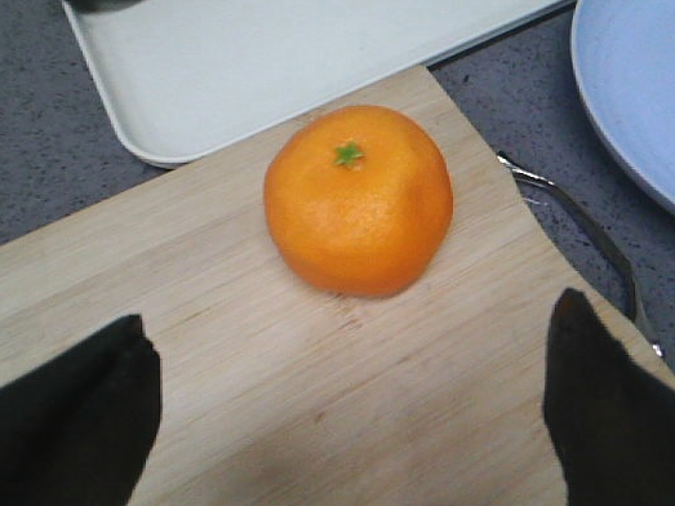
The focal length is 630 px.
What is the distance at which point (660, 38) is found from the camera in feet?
1.085

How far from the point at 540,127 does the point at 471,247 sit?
0.285 feet

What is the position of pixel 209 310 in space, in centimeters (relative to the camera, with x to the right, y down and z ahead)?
(-5.2, 2.3, 26.3)

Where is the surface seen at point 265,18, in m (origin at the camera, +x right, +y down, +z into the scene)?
(-0.041, -0.132, 0.354)

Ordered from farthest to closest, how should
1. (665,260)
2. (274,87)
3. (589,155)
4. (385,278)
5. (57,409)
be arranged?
(274,87)
(589,155)
(665,260)
(385,278)
(57,409)

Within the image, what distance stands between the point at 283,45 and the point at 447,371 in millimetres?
201

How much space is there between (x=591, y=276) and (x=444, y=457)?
10.4cm

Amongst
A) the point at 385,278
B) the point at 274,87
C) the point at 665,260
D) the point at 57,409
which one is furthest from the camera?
the point at 274,87

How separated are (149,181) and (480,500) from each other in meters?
0.193

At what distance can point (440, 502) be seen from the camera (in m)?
0.223

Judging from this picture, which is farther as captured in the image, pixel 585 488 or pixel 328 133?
pixel 328 133

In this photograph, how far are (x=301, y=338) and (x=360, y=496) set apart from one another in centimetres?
6.2

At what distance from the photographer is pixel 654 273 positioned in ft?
0.889

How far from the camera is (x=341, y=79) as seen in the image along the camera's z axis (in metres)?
0.329

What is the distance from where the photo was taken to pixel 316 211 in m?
0.223

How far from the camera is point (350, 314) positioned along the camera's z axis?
0.257 meters

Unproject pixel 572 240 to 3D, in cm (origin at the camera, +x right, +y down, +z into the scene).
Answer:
(10.6, -0.5, 28.1)

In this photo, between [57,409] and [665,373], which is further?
[665,373]

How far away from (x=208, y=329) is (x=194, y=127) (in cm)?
11.6

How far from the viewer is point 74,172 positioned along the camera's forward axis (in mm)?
319

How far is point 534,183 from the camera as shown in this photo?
0.961 ft

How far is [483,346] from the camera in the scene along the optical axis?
247 millimetres

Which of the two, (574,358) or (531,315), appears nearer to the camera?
(574,358)
